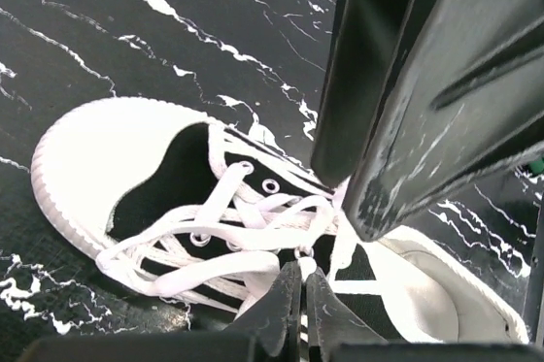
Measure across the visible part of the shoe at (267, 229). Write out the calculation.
Actual size ≈ 21.8 cm
Opposite edges: (32, 164), (493, 292)
Size in the image = √((493 − 32)² + (292 − 164)²) = 478 px
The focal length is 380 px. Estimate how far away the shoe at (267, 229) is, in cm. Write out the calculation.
Distance = focal length × actual size / size in the image = 380 × 21.8 / 478 = 17.3 cm
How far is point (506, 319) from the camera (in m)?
0.18
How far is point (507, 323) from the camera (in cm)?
18.1
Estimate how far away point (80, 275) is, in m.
0.18
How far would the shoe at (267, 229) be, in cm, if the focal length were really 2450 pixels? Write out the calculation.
Distance = focal length × actual size / size in the image = 2450 × 21.8 / 478 = 111.7 cm
